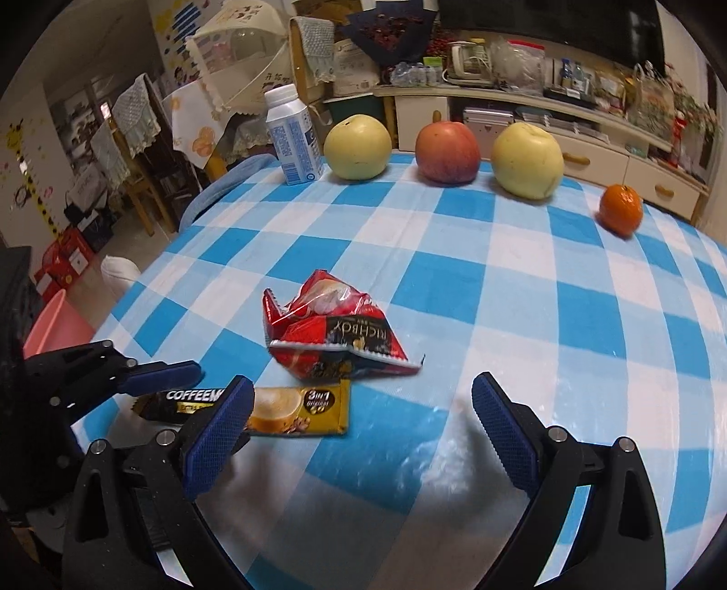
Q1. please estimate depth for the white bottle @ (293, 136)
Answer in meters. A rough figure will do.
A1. Its depth is about 0.29 m.

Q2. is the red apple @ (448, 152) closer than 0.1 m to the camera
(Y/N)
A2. N

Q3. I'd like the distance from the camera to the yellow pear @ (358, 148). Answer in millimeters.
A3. Looks like 277 mm.

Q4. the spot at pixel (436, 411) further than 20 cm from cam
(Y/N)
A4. N

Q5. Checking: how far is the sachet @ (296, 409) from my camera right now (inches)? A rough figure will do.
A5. It's about 5 in away.

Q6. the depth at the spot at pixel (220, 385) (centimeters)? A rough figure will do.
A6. Approximately 16 cm.

